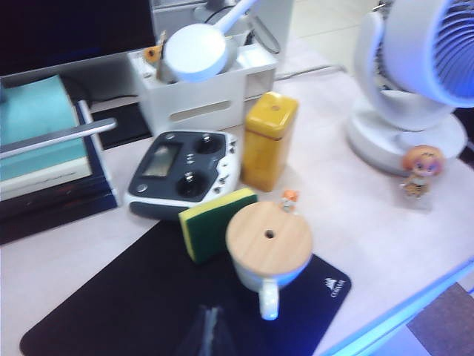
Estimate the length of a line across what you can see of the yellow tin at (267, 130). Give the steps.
Actual size ≈ 15.4 cm
Edges: (255, 186), (276, 92)
Size in the image = √((276 − 255)² + (186 − 92)²) = 96 px
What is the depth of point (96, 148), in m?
0.535
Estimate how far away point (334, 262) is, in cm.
47.8
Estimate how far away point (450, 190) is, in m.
0.583
